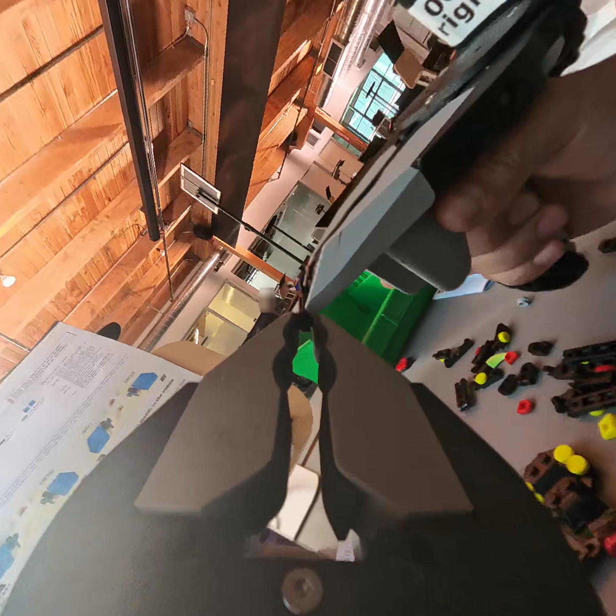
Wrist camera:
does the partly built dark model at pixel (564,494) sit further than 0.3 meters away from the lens no
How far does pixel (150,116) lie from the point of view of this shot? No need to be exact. 4.6 meters
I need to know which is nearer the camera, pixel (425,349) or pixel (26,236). pixel (425,349)
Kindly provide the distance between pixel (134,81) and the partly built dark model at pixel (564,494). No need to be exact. 4.1 meters
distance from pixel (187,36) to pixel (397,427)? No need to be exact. 5.5 meters
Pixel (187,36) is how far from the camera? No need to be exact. 4.4 meters
